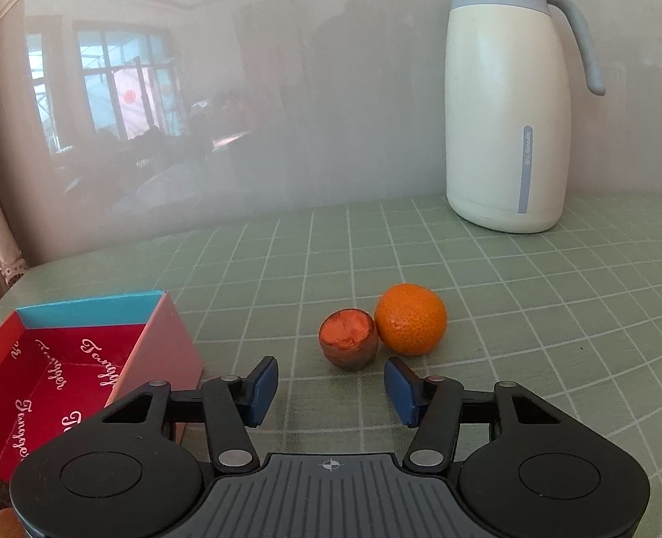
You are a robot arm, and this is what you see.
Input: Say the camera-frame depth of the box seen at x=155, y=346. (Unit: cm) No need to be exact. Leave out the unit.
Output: 13
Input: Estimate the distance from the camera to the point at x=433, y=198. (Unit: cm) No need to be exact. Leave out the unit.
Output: 36
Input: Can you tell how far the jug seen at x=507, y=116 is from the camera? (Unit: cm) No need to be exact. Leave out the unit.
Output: 22
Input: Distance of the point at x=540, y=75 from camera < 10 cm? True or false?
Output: false
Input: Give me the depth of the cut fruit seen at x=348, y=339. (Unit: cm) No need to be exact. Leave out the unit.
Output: 16
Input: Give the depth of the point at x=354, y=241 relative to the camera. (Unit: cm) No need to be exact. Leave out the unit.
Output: 29
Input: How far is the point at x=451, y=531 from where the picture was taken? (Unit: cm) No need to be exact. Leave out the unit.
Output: 4
